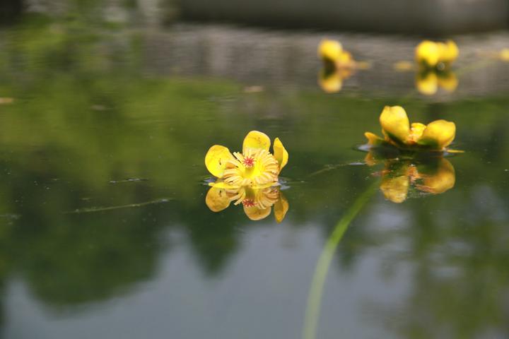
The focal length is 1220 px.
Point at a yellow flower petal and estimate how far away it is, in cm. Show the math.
Position in the image: (438, 135)
Edges: (418, 143), (455, 126)
Apparent size = sqrt((455 - 418)**2 + (143 - 126)**2) = 41 px
True size ~ 2.4 cm
Depth = focal length * true size / apparent size = 1220 * 2.4 / 41 = 71.4 cm
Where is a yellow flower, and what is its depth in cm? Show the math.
Position in the image: (411, 132)
Edges: (365, 132), (454, 137)
Apparent size = sqrt((454 - 365)**2 + (137 - 132)**2) = 89 px
True size ~ 5.3 cm
Depth = focal length * true size / apparent size = 1220 * 5.3 / 89 = 72.7 cm
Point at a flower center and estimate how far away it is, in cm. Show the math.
Position in the image: (252, 169)
Edges: (223, 172), (278, 166)
Apparent size = sqrt((278 - 223)**2 + (172 - 166)**2) = 55 px
True size ~ 3.0 cm
Depth = focal length * true size / apparent size = 1220 * 3.0 / 55 = 66.5 cm
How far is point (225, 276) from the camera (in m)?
0.572
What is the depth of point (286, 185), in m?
0.691
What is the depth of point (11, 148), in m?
0.779
